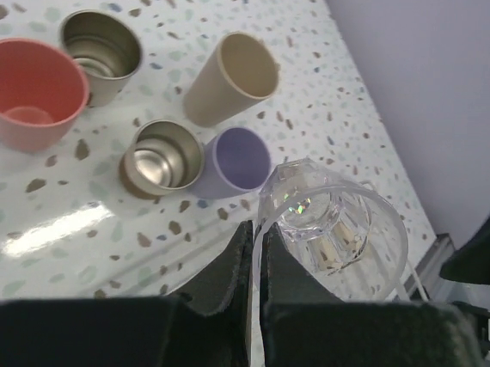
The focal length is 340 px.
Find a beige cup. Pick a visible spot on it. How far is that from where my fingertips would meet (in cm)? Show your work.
Where the fingertips would meet: pixel (262, 225), depth ≈ 14.8 cm
Beige cup: pixel (217, 102), depth ≈ 41.1 cm
Forward = object depth - fingertip depth = 41.1 - 14.8 = 26.3 cm
Right of the fingertips ≈ -7.0 cm
Down from the fingertips ≈ -10.7 cm
Total distance = sqrt(forward^2 + right^2 + down^2) = sqrt(26.3^2 + (-7.0)^2 + (-10.7)^2) = 29.2 cm
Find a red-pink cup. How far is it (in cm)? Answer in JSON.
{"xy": [45, 90], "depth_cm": 32.9}
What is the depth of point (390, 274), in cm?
14.4
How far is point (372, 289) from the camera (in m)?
0.15
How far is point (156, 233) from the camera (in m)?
0.40
